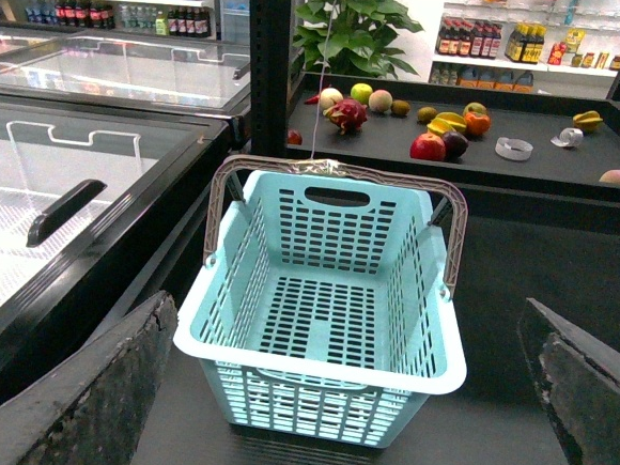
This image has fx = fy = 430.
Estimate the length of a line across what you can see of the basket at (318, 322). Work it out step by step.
True size: about 28.6 cm
Edges: (197, 278), (455, 321)
Size in pixels = sqrt((455 - 197)^2 + (321 - 278)^2) = 262 px
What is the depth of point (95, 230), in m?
0.61
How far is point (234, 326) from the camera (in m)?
0.57
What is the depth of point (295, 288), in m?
0.76
